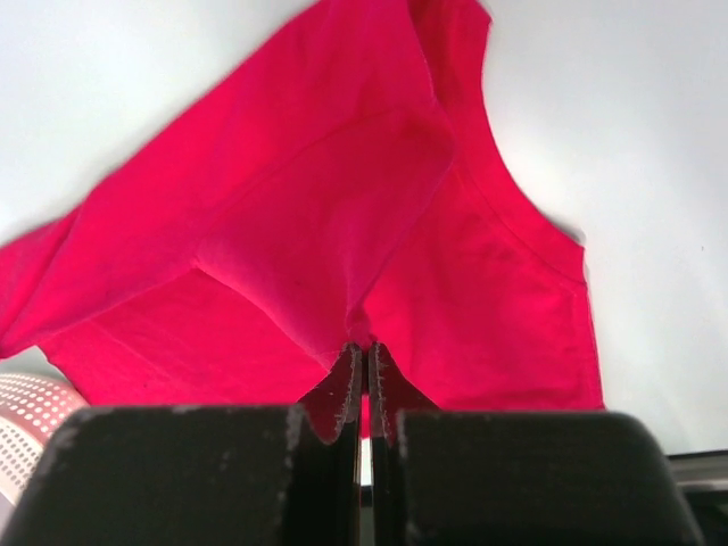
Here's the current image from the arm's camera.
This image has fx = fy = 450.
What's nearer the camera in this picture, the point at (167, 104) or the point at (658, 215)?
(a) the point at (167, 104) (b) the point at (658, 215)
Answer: b
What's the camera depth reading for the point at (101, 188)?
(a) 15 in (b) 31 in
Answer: a
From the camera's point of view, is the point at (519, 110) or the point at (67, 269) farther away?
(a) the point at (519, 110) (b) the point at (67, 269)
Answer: b
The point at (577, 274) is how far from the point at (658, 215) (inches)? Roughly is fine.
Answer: 2 in
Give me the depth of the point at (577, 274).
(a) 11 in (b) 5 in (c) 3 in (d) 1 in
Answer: a
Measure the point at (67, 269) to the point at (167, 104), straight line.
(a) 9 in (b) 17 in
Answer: a
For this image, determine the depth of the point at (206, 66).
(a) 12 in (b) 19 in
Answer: a
